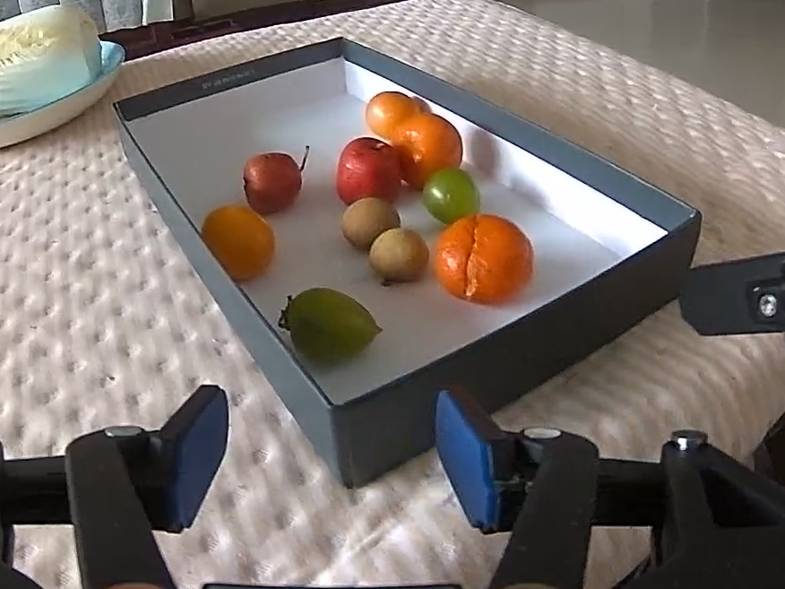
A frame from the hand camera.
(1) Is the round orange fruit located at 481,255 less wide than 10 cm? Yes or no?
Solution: yes
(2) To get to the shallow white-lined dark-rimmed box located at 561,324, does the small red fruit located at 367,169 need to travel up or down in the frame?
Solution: down
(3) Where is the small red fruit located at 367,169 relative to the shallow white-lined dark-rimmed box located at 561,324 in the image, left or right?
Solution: left
